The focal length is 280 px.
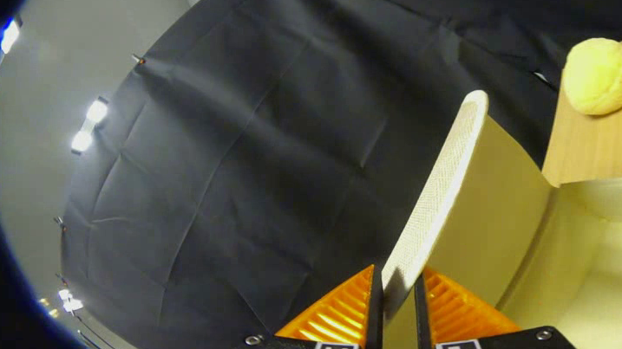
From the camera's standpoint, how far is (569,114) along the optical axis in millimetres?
423

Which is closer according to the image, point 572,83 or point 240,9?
point 572,83

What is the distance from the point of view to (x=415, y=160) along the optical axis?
793 mm

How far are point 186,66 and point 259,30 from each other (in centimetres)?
30.4

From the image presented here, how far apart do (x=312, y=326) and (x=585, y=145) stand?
59.5 cm

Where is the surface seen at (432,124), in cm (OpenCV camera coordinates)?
(37.4, -18.0, 81.5)

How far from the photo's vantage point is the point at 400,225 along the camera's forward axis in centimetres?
76.0

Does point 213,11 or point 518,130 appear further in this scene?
point 213,11

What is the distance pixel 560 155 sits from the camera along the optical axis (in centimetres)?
43.3

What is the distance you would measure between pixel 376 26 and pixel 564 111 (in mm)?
689

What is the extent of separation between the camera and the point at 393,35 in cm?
82.5

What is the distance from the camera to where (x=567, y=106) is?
432 millimetres

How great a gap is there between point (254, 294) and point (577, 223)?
754 millimetres

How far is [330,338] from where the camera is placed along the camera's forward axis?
0.09 metres

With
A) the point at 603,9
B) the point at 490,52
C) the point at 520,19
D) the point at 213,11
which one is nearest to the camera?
the point at 603,9

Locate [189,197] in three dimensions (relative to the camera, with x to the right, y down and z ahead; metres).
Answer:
(-0.361, 0.079, 0.782)

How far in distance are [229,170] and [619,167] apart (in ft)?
2.96

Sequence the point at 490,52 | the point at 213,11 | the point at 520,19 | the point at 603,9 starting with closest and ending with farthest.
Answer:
the point at 603,9, the point at 520,19, the point at 490,52, the point at 213,11

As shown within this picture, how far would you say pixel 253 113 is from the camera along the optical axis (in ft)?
2.74

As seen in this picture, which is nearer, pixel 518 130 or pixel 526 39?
pixel 526 39

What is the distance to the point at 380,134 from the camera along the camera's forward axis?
81.3cm

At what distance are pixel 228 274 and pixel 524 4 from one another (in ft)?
3.98

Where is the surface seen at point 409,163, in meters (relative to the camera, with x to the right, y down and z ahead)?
(0.286, -0.036, 0.793)
